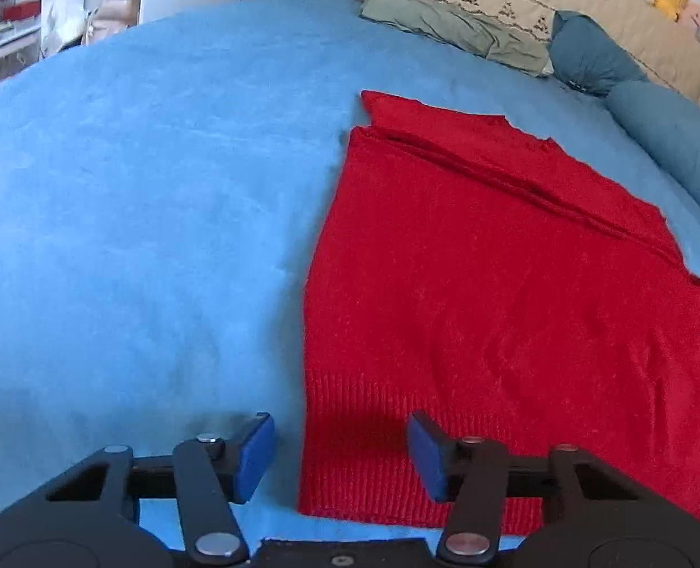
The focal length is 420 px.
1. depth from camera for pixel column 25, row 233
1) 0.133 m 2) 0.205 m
2
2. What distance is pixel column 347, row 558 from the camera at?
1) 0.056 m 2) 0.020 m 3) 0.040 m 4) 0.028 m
1
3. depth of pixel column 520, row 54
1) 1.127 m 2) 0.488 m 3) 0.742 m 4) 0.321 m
1
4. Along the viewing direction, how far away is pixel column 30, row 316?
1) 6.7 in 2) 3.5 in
1
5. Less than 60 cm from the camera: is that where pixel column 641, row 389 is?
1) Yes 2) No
1
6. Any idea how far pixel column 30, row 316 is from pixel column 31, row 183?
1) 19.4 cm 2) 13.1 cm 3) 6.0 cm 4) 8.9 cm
2
